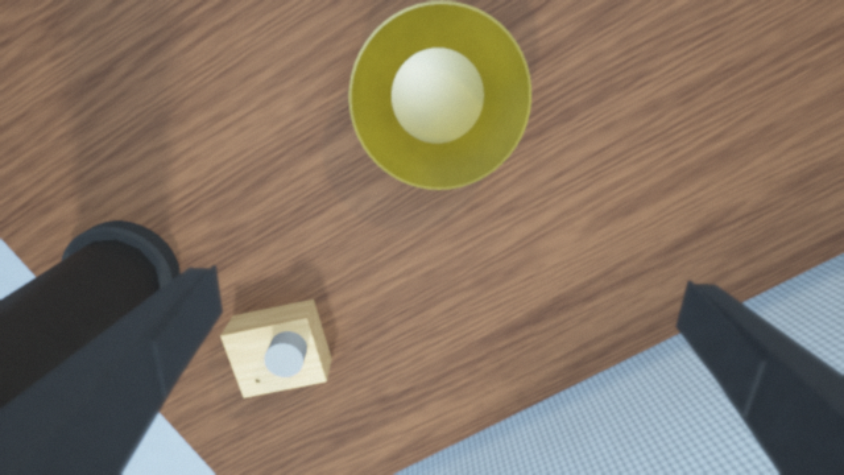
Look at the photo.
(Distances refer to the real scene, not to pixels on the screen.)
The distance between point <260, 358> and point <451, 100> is 26.5 centimetres.
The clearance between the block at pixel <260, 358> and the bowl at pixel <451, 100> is 13.9 centimetres.
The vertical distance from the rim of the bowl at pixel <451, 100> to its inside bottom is 3.3 centimetres.
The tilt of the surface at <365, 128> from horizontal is 50 degrees.
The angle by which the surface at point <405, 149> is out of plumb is 41 degrees.
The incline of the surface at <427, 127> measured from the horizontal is 0 degrees.
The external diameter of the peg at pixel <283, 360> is 3.1 centimetres.
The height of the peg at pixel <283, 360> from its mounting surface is 2.0 centimetres.
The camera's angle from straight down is 19 degrees.
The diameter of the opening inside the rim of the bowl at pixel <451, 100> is 12.9 centimetres.
